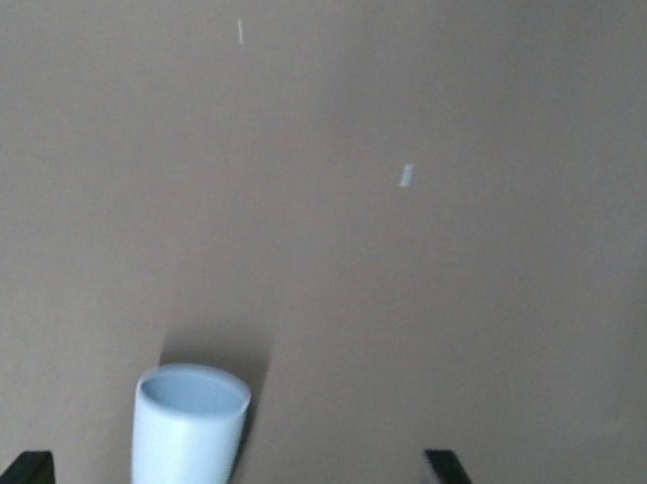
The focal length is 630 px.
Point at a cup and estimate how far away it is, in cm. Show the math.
Position in the image: (184, 452)
Edges: (131, 442), (235, 466)
Apparent span = sqrt((235 - 131)^2 + (466 - 442)^2) = 107 px
Physical span: about 7.7 cm
Distance = focal length * physical span / apparent span = 630 * 7.7 / 107 = 45.3 cm
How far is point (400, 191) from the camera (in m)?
0.465
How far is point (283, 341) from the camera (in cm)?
47.2
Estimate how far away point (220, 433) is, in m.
0.424
